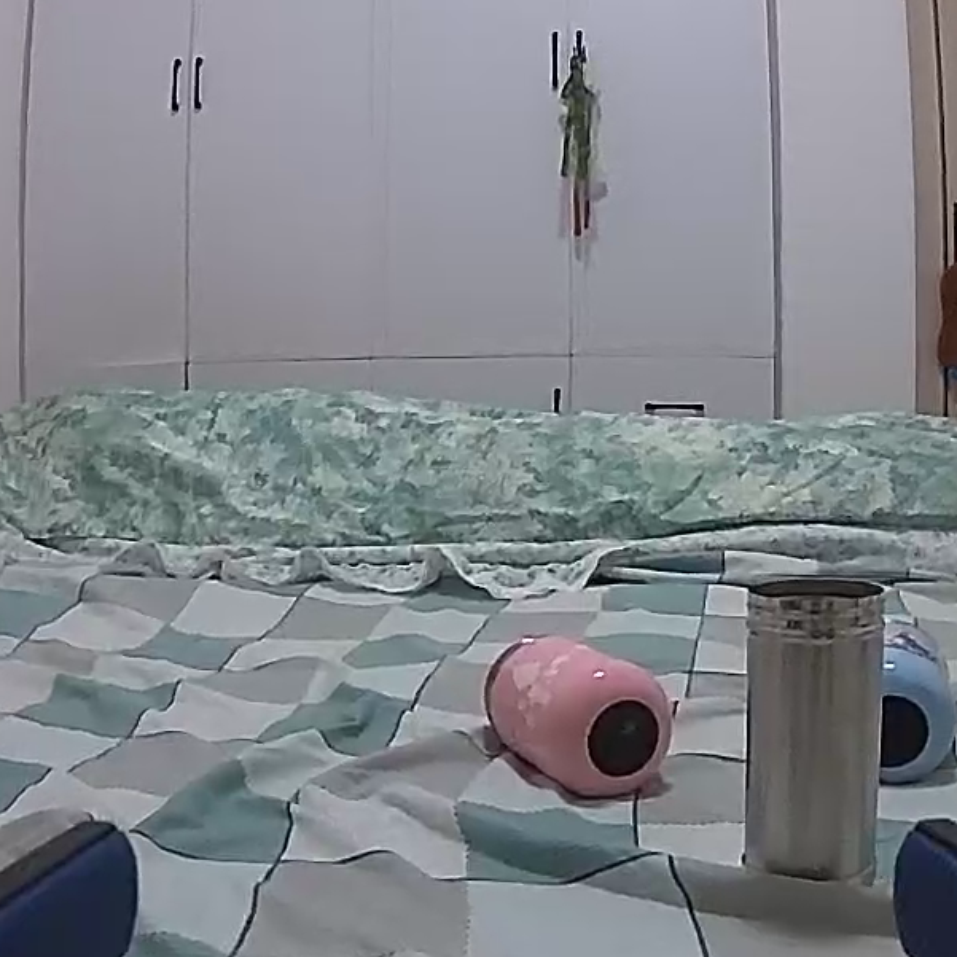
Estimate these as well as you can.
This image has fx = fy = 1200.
Query: 10 cm of clearance, enough for the pink cup at 572,707? True or false?
Result: true
Query: What depth would a depth sensor at the camera report for the pink cup at 572,707?
Result: About 64.1 cm.
